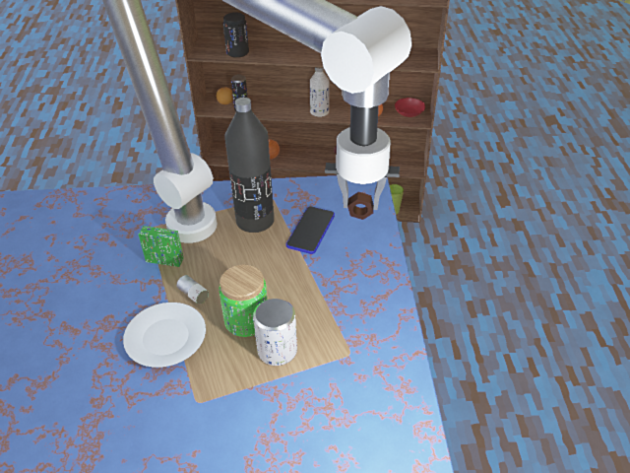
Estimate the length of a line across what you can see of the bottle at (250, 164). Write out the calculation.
True size ≈ 8.4 cm
Edges: (228, 167), (268, 162)
Size in pixels = sqrt((268 - 228)^2 + (167 - 162)^2) = 40 px
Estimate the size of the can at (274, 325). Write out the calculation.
True size ≈ 12.3 cm
Edges: (273, 298), (277, 364)
Size in pixels = sqrt((277 - 273)^2 + (364 - 298)^2) = 66 px
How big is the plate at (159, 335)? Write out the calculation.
True size ≈ 15.0 cm
Edges: (126, 349), (202, 319)
Size in pixels = sqrt((202 - 126)^2 + (349 - 319)^2) = 82 px
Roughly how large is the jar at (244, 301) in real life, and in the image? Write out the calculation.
True size ≈ 13.5 cm
Edges: (238, 265), (250, 335)
Size in pixels = sqrt((250 - 238)^2 + (335 - 265)^2) = 71 px
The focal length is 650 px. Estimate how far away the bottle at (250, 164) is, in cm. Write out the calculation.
Distance from the camera = focal length * true size / size in pixels = 650 * 8.4 / 40 = 136.5 cm
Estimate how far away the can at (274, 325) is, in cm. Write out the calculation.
Distance from the camera = focal length * true size / size in pixels = 650 * 12.3 / 66 = 121.1 cm
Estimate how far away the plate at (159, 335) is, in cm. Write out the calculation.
Distance from the camera = focal length * true size / size in pixels = 650 * 15.0 / 82 = 118.9 cm
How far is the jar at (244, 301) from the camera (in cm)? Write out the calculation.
Distance from the camera = focal length * true size / size in pixels = 650 * 13.5 / 71 = 123.6 cm
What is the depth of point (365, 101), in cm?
89.2
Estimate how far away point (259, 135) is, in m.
1.299
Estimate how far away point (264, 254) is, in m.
1.402
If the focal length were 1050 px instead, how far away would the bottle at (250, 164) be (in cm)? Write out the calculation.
Distance from the camera = focal length * true size / size in pixels = 1050 * 8.4 / 40 = 220.5 cm
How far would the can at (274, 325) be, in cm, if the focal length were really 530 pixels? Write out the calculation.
Distance from the camera = focal length * true size / size in pixels = 530 * 12.3 / 66 = 98.8 cm
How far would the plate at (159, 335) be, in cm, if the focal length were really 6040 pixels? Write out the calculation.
Distance from the camera = focal length * true size / size in pixels = 6040 * 15.0 / 82 = 1104.9 cm
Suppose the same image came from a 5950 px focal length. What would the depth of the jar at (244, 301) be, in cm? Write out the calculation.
Distance from the camera = focal length * true size / size in pixels = 5950 * 13.5 / 71 = 1131.3 cm
